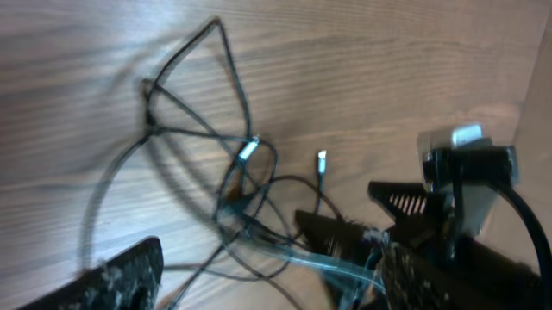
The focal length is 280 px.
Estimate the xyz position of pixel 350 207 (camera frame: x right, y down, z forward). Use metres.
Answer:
(0.116, 0.081, 0.441)

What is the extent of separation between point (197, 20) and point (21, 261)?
0.257 meters

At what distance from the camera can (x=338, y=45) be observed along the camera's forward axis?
0.341 m

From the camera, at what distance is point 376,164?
1.458 ft

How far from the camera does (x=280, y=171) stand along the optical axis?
0.350m

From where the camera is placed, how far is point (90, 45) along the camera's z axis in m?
0.218

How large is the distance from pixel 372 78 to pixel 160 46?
0.896 ft

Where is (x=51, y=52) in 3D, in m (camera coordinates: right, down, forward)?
(-0.169, -0.077, 0.207)

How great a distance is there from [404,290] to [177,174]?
0.246 meters

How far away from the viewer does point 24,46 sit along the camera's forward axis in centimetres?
19.9

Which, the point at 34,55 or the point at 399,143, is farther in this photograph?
the point at 399,143

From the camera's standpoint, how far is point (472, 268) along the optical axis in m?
0.168

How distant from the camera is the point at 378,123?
418mm

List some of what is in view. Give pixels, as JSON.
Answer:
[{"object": "cords", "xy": [241, 186]}]

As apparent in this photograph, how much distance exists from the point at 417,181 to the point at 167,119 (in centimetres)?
45.5

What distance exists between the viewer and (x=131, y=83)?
0.786 feet

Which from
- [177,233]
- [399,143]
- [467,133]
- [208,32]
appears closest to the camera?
[467,133]

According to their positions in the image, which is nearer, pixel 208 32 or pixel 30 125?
pixel 30 125
